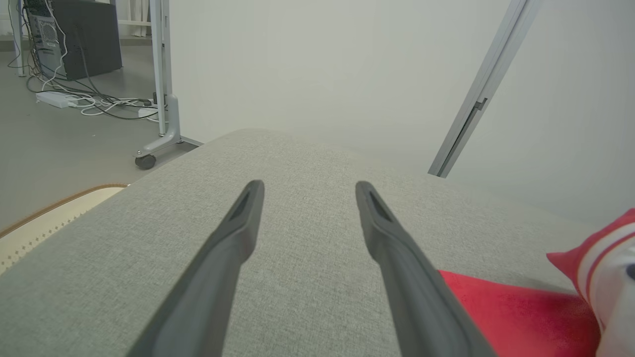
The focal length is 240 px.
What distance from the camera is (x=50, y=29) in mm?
1478

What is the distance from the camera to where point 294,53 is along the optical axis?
2.509 feet

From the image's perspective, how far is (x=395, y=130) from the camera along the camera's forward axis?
30.31 inches

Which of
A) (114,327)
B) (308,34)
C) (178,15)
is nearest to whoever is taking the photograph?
(114,327)

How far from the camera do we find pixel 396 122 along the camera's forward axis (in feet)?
2.490

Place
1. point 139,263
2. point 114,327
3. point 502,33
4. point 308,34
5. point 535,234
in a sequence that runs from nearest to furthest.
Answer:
point 114,327, point 139,263, point 535,234, point 502,33, point 308,34

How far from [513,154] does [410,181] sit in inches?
19.88

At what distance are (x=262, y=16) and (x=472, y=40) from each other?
0.603 meters

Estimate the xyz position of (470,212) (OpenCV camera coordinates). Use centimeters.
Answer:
(23.8, 6.3, 37.2)

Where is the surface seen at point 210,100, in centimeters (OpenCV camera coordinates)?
(-41.2, -27.9, 94.7)

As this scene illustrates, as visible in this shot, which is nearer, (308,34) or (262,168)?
(262,168)

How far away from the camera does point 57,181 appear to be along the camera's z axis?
827mm

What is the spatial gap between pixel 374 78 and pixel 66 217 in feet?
2.749

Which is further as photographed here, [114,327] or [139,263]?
[139,263]

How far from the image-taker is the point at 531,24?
0.568m

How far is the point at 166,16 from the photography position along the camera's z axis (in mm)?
845

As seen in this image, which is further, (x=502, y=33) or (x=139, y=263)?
(x=502, y=33)

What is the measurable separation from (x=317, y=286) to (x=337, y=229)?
78 millimetres

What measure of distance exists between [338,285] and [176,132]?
3.578 feet

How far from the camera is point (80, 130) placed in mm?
1144

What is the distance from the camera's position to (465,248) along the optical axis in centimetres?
29.2

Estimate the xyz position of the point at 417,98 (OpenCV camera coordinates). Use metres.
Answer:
(0.299, -0.216, 0.712)

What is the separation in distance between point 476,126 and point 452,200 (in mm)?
435
